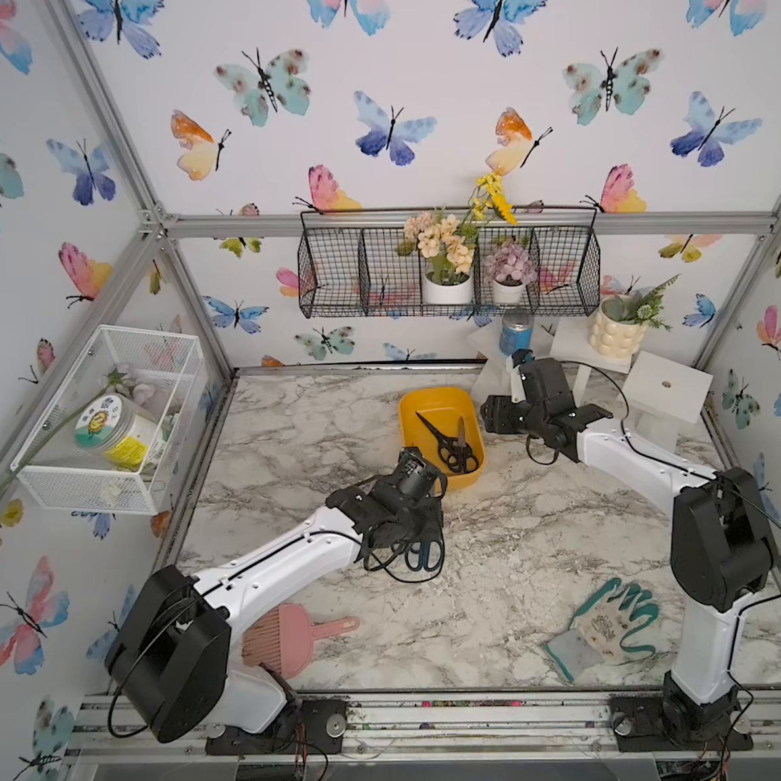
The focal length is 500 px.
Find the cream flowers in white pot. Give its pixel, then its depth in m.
(446, 247), 0.823 m
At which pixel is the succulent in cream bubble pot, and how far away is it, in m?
(620, 323), 0.878 m
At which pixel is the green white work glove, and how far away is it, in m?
(597, 633), 0.828 m
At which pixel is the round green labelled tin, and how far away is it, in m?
(110, 425), 0.645 m
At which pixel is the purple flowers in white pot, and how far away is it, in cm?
(509, 267), 90.0 cm
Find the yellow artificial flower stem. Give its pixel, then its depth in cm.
(490, 194), 83.3 cm
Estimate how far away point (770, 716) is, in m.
0.782
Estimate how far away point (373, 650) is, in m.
0.830
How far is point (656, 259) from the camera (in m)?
1.051
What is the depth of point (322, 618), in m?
0.866
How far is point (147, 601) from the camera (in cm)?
44.3
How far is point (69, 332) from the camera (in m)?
0.743
